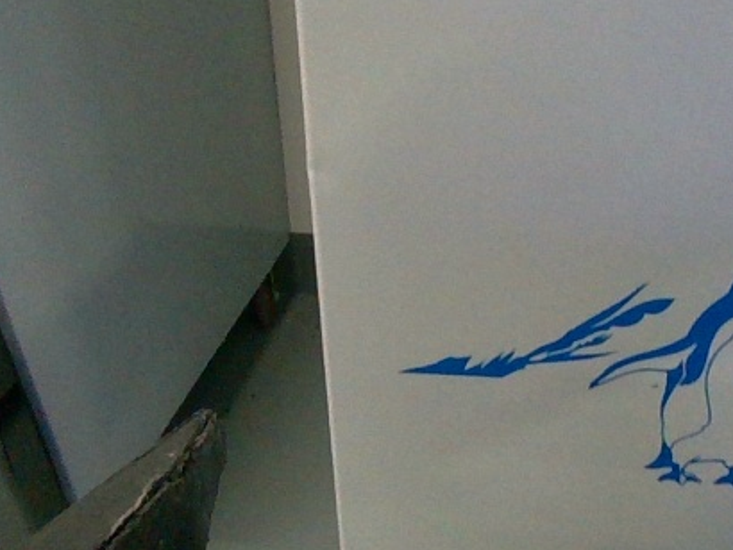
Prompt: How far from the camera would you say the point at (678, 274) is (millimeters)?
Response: 239 mm

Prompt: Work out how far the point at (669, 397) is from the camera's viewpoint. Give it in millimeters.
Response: 264 mm

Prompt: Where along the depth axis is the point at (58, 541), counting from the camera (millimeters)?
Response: 74 mm

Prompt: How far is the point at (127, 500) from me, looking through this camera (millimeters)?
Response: 80 mm

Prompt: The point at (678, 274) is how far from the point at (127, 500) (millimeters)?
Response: 210 mm

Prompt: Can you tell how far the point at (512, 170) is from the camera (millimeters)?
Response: 233 mm

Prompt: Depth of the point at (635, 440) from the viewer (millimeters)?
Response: 274 mm

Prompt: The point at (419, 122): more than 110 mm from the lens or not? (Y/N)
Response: Y

